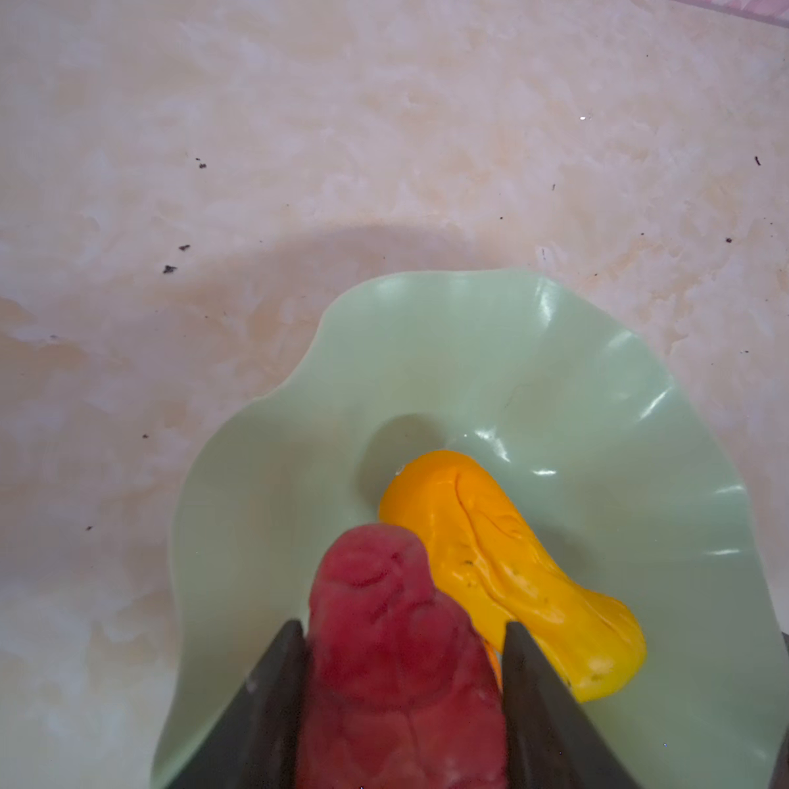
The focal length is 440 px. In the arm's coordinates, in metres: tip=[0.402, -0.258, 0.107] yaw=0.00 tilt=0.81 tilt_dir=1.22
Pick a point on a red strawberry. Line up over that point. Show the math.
Red strawberry: pixel (386, 649)
Going straight down, the gripper lands at: (398, 649)
Offset right in the picture ~ -0.008 m
Offset up in the picture ~ 0.004 m
Picture right, in the arm's axes = (cos(yaw), sin(yaw)) = (cos(0.00), sin(0.00)) = (1.000, 0.000)
Picture up, in the arm's axes = (-sin(yaw), cos(yaw)) = (0.000, 1.000)
Move = offset right * picture right + offset up * picture up = -0.008 * (1.000, 0.000) + 0.004 * (0.000, 1.000) = (-0.008, 0.004) m
New position = tip + move = (0.402, -0.258) + (-0.008, 0.004) = (0.394, -0.254) m
Distance to move = sqrt((-0.008)**2 + 0.004**2) = 0.009 m
Already lined up (within 0.02 m)? 0.009 < 0.02, so yes
